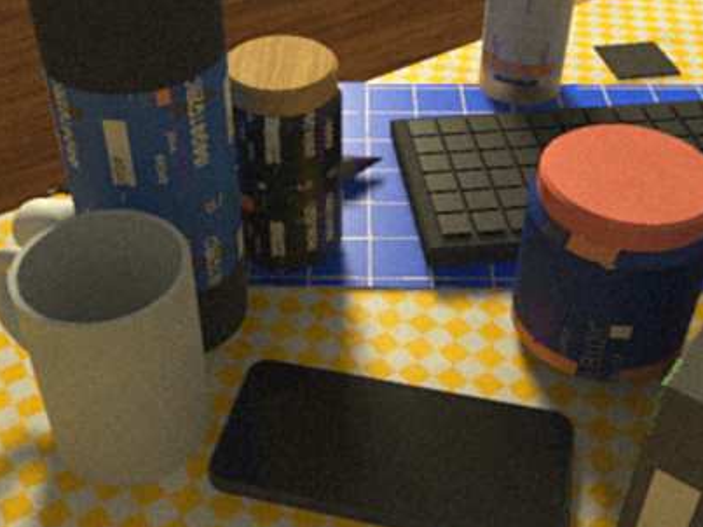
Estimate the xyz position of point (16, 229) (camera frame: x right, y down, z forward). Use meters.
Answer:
(-0.179, -0.018, 0.494)

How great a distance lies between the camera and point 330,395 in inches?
16.99

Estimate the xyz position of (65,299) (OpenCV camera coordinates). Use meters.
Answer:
(-0.124, 0.016, 0.405)

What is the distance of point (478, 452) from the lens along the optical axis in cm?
40.9

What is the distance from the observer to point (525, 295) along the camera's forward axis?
17.45 inches

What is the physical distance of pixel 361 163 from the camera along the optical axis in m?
0.560

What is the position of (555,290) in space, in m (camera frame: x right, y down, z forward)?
(0.091, 0.012, 0.420)

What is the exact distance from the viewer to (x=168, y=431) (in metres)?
0.392

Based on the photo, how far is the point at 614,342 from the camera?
1.387 feet

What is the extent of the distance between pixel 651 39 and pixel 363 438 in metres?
0.440

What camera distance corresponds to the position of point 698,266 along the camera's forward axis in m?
0.404

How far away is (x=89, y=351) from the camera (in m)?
0.347

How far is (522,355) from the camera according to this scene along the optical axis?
46.2cm
